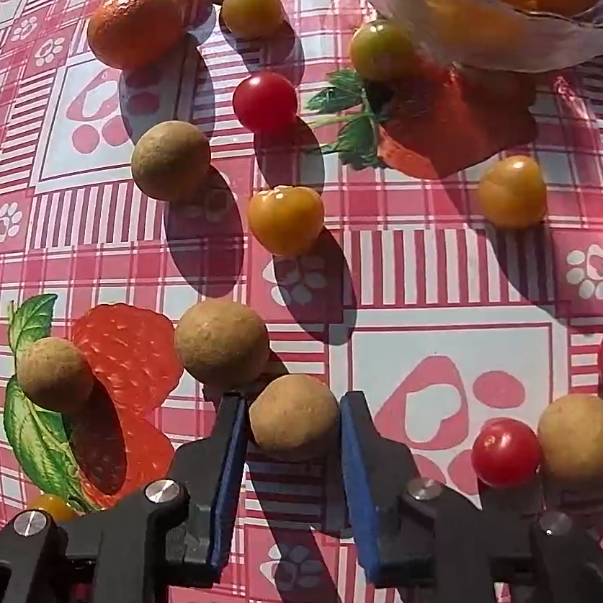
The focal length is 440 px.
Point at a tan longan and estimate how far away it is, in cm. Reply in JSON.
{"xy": [292, 417], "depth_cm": 11.0}
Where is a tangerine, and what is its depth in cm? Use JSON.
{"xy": [134, 24], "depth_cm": 13.4}
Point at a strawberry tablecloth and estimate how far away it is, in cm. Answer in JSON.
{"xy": [446, 266], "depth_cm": 12.9}
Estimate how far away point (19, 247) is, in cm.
16.0
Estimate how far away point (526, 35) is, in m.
0.095
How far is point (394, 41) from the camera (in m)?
0.124
